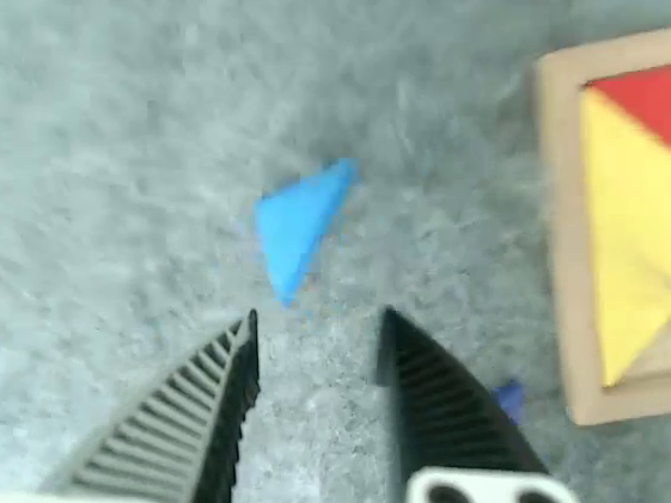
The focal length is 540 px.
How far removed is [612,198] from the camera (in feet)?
0.55

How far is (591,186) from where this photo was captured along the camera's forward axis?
6.58 inches

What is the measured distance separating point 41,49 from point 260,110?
6.9 cm

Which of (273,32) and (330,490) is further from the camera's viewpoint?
(330,490)

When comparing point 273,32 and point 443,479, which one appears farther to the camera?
point 273,32

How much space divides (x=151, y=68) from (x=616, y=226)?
5.96 inches

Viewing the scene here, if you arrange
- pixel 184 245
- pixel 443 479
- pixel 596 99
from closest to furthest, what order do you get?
pixel 443 479
pixel 596 99
pixel 184 245

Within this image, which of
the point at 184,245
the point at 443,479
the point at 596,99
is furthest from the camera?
the point at 184,245

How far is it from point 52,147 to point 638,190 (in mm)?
183

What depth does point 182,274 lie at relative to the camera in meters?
0.18

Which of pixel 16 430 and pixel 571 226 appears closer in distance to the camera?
pixel 571 226

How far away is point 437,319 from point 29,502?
139 mm

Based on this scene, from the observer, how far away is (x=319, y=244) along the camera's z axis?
18.1 centimetres

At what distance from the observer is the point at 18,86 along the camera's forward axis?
0.548 ft

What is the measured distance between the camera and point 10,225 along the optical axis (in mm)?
179

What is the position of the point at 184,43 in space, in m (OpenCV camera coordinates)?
(-0.046, -0.064, 0.165)

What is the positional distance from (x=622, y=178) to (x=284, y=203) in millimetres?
103

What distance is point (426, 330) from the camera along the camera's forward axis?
0.616ft

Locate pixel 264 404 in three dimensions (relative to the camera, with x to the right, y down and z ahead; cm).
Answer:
(-2.6, 5.5, 19.4)

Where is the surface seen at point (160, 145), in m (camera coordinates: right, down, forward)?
(-0.056, -0.034, 0.172)

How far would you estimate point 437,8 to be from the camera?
0.16 m

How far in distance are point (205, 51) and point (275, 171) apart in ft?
0.14

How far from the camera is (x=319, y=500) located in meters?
0.20
